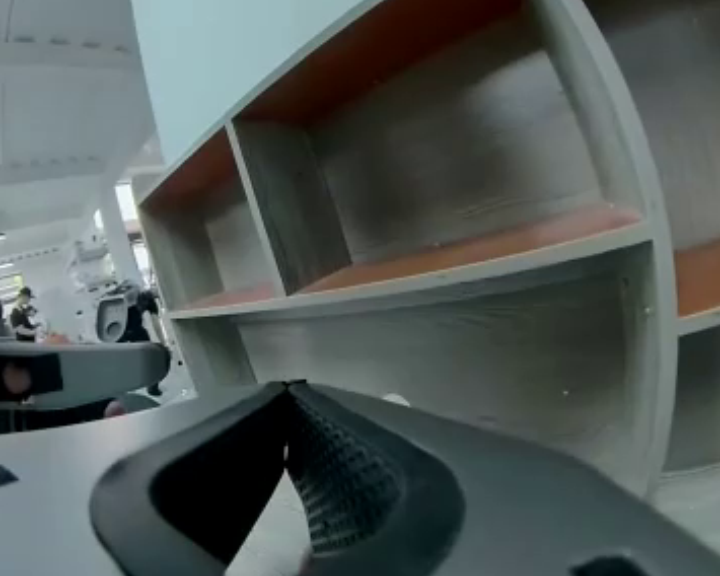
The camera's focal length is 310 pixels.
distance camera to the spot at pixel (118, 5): 95.9 centimeters
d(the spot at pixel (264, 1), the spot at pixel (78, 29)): 205.3 centimeters
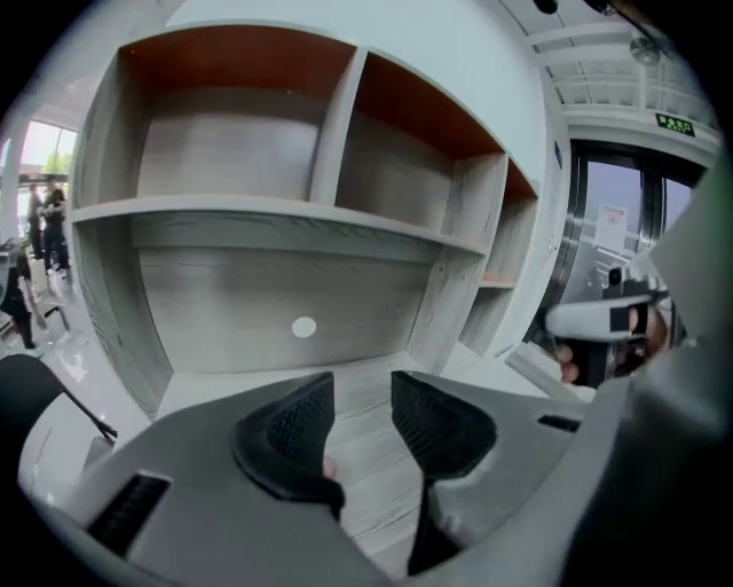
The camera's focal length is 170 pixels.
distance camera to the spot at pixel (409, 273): 39.7 centimeters
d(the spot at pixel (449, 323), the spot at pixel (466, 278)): 11.1 centimeters
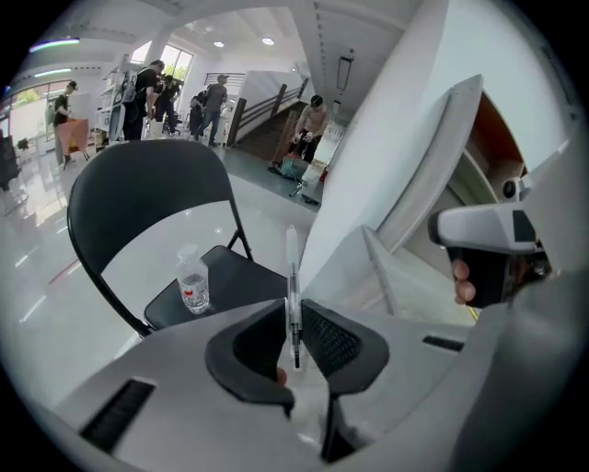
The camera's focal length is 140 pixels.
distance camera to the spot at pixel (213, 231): 118.0 centimeters
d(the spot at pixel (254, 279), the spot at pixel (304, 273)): 44.5 centimeters
